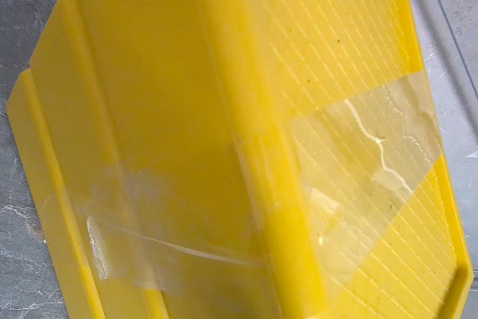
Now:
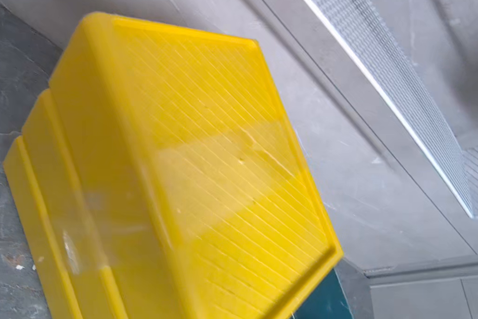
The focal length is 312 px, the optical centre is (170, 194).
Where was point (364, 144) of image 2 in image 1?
[466, 132]
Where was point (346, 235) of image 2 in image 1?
hidden
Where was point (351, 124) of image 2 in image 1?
[460, 106]
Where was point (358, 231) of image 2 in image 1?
hidden
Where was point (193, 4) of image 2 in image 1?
out of view
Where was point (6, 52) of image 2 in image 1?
out of view
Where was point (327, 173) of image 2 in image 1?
hidden
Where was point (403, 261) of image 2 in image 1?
hidden
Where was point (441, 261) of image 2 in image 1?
out of view
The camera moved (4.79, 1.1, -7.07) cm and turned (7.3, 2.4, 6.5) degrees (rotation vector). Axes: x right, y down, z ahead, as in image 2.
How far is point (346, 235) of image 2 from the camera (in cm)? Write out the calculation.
In image 1: hidden, so can't triangulate
Depth ≈ 71.5 cm
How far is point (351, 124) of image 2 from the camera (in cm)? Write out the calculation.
In image 1: (460, 106)
Lens distortion: small, but non-square pixels can throw off triangulation
Depth ≈ 46.6 cm
